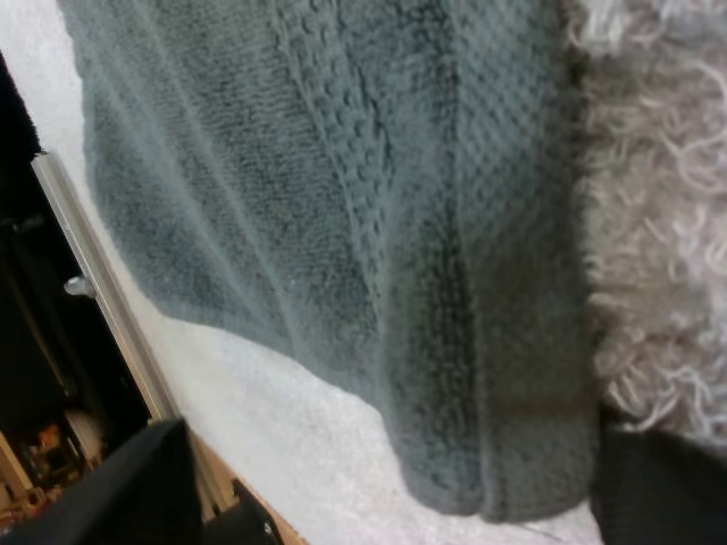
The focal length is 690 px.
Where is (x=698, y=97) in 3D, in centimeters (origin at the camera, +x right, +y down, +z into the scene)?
(3.5, -2.0, 7.6)

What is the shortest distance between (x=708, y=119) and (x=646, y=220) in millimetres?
16

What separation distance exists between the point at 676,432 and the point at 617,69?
0.051 meters

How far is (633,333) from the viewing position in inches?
3.91

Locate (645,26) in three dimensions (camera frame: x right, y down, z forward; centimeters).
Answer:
(3.0, -2.9, 7.7)

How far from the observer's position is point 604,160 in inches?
3.52

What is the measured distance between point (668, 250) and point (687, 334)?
0.040 feet

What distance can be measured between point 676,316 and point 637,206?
0.016 metres

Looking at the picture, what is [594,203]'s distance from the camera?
0.093m

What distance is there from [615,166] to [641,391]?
0.034 m

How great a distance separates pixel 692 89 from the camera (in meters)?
0.076

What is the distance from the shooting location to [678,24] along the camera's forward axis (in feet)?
0.244

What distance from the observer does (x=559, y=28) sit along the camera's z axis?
0.085m

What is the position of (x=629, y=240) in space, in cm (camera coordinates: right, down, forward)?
(3.4, -0.6, 9.2)

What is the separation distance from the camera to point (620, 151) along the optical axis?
0.087 m

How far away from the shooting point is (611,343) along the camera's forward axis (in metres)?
0.102

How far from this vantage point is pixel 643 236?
0.296ft
